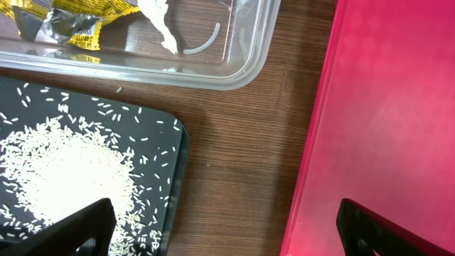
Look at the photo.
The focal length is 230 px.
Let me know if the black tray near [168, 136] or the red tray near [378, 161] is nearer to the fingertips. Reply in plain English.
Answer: Pretty sure it's the black tray.
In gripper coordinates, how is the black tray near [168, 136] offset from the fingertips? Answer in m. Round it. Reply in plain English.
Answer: The hand-frame displacement from the fingertips to the black tray near [168, 136] is 0.05 metres to the left, 0.03 metres down and 0.12 metres forward.
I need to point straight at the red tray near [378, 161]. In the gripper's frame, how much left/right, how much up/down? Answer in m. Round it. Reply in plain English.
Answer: To center the red tray near [378, 161] on the tool axis, the gripper moves 0.16 metres to the right and 0.06 metres down.
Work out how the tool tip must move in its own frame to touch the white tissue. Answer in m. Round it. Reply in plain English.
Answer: Roughly 0.06 metres to the left, 0.07 metres up and 0.13 metres forward.
